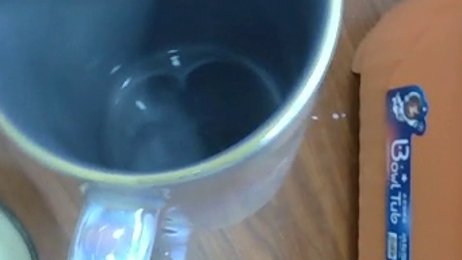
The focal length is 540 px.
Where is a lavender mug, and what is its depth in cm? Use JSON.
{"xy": [163, 84], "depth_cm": 22.0}
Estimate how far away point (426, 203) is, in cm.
32.8
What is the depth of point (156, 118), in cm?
21.9
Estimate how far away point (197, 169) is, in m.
0.111
